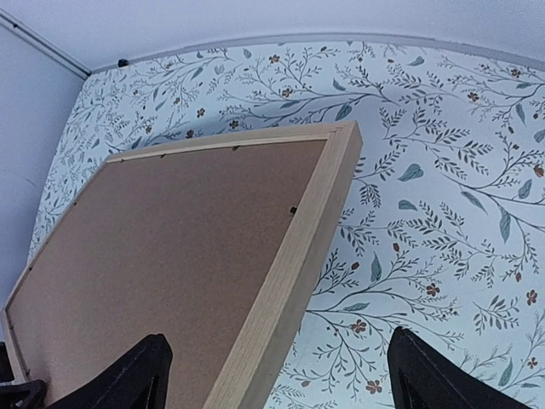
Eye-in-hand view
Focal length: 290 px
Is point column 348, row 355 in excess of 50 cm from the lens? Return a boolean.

False

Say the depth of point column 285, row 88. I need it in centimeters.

40.0 cm

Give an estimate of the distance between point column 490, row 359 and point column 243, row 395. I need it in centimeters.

29.1 cm

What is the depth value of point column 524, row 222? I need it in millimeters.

247 mm

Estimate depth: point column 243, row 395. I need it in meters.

0.111 m

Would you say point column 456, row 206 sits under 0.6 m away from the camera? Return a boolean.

True

